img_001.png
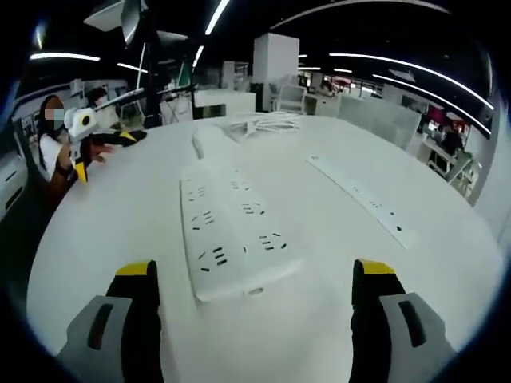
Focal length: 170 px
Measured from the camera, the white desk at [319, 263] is 6in away.
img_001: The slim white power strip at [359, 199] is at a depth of 9in.
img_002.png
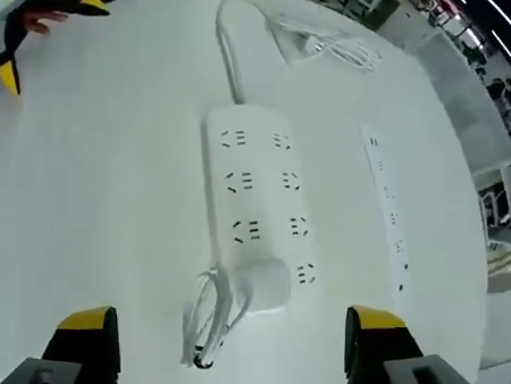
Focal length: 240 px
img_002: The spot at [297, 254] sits 8in from the camera.
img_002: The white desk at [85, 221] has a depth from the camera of 7in.
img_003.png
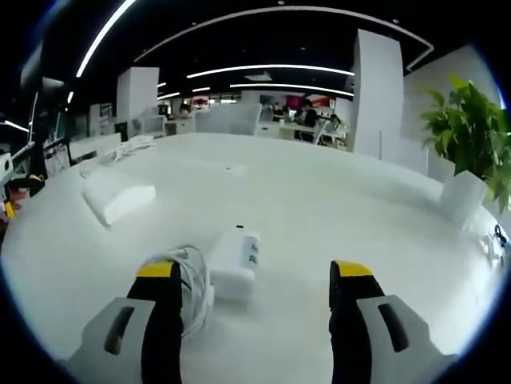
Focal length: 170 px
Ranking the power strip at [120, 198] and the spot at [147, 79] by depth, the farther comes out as the spot at [147, 79].
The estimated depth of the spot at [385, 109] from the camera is 66in.
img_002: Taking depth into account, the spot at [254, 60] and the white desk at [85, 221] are 12in apart.
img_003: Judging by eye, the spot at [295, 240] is 7in from the camera.
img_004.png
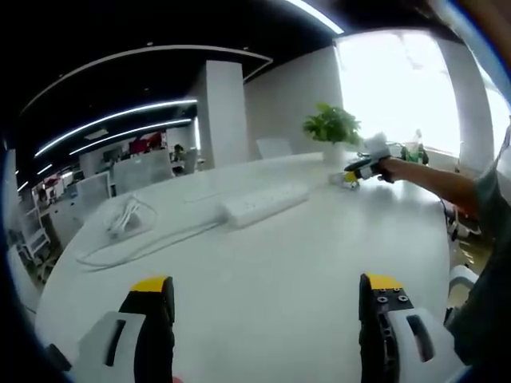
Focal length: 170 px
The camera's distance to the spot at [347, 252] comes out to 7in.
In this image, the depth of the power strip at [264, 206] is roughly 12in.
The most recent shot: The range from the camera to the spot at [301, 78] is 88in.
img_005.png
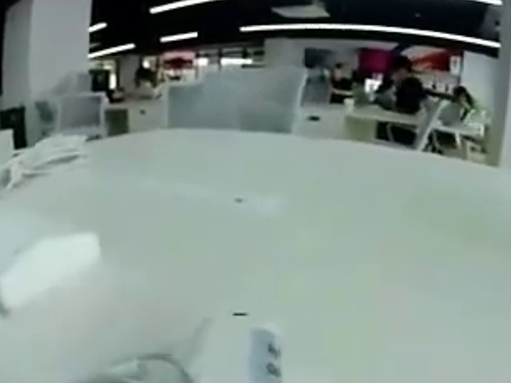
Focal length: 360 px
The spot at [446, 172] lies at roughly 23in from the camera.
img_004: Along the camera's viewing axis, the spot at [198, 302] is 5in out.
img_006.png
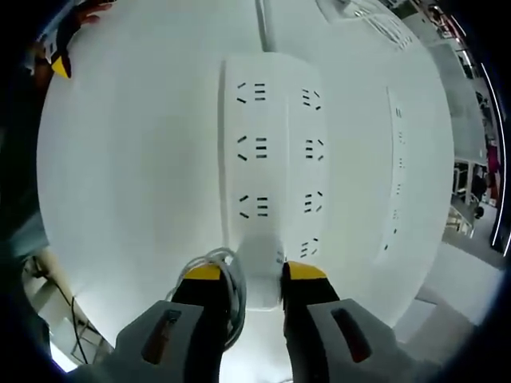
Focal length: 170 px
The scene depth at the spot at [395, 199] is 8in.
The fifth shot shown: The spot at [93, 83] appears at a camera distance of 156in.
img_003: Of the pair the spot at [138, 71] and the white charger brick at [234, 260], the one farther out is the spot at [138, 71].
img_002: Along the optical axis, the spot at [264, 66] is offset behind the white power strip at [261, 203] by 4in.
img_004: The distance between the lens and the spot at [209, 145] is 104in.
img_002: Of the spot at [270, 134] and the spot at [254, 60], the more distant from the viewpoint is the spot at [254, 60].
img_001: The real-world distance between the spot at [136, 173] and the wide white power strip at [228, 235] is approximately 11in.
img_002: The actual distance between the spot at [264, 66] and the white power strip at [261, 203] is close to 9in.
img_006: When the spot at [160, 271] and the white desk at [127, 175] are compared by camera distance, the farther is the spot at [160, 271].
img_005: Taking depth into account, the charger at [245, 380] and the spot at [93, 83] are 180in apart.
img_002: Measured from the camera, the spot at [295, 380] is 8in away.
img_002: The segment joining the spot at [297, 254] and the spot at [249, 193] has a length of 3in.
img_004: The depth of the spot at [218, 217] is 12in.
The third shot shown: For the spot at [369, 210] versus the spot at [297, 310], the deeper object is the spot at [369, 210].
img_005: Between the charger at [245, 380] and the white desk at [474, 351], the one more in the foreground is the charger.
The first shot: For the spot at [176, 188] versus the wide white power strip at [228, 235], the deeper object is the spot at [176, 188].
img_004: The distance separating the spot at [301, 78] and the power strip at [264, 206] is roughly 112in.
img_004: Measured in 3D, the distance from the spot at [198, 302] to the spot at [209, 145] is 110in.
